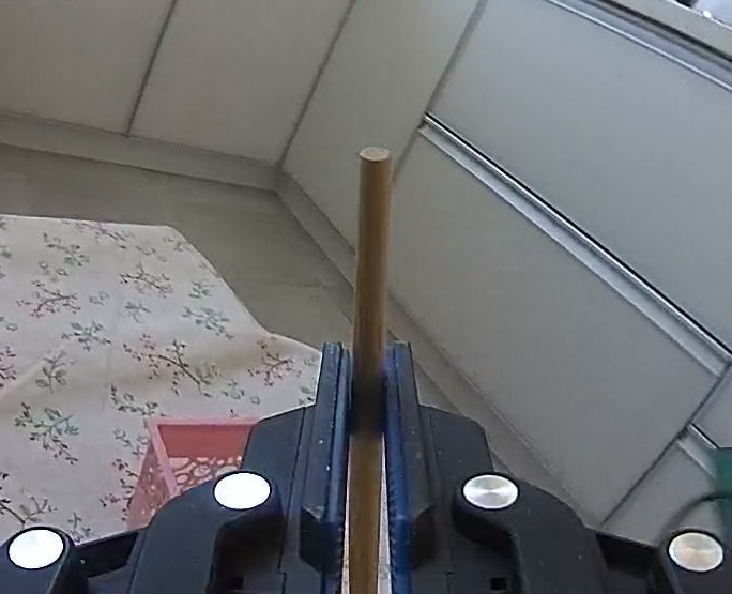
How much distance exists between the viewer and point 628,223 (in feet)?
2.93

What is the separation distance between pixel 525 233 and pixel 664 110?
0.30 metres

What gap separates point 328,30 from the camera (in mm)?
1420

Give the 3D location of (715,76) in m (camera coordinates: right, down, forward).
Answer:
(0.482, -0.287, 0.777)

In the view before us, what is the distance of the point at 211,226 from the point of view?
1.38 metres

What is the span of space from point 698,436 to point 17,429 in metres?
0.79

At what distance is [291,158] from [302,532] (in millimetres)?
1542

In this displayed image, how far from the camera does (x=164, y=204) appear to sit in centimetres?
136.1

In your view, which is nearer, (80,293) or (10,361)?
(10,361)

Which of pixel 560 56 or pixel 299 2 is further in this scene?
pixel 299 2

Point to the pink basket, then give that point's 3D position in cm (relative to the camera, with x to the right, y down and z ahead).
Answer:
[191, 456], at (-10.2, 9.6, 37.3)

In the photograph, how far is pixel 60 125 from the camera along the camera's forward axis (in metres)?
1.25

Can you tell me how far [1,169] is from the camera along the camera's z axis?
1.15m

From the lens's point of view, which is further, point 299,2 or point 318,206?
point 318,206

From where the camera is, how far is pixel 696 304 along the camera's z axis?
809 millimetres

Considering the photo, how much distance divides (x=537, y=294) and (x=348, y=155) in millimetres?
573

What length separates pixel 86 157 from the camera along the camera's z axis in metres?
1.33

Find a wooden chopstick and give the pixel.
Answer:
[369,274]

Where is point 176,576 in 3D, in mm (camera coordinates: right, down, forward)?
(-21, 32, 67)
